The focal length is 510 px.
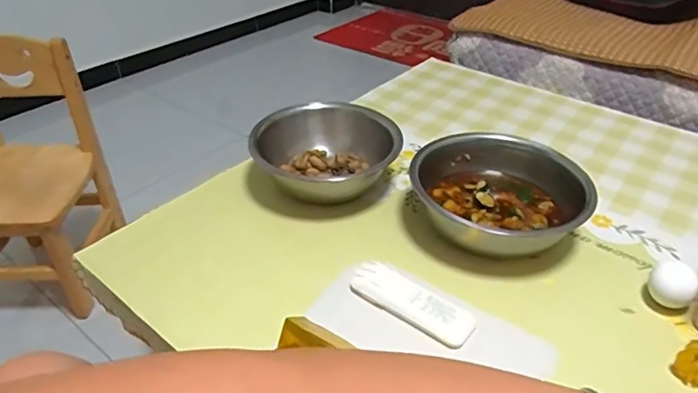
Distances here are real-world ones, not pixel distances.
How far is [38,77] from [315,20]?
6.490 feet

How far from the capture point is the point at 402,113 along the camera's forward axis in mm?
840

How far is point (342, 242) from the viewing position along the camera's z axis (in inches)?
24.26

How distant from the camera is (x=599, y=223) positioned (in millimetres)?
624

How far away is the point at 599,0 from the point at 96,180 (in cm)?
148.9

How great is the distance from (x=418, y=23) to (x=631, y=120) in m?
2.09

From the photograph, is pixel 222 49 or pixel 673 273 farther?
pixel 222 49

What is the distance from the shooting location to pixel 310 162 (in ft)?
2.35

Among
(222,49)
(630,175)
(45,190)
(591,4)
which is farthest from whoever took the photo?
(222,49)

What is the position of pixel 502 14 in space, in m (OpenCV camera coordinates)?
(0.452, -0.535, 1.511)

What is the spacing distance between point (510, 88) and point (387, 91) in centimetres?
23.3

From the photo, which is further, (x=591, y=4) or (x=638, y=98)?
(x=591, y=4)

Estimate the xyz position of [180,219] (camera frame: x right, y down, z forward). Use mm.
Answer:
(-201, 27, 604)

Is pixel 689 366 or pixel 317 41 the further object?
pixel 317 41

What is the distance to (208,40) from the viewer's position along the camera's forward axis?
7.679ft

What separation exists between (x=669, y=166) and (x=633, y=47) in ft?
2.22

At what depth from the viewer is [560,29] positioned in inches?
55.01

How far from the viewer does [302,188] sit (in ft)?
1.98

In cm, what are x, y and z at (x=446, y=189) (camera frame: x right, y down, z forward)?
(12.4, -0.9, 65.4)

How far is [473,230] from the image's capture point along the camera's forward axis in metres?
0.57

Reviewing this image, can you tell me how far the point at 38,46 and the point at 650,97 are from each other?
1323mm

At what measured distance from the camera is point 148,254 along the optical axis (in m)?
0.56

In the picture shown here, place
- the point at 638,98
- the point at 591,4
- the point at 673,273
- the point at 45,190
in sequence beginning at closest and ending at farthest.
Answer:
the point at 673,273
the point at 45,190
the point at 638,98
the point at 591,4
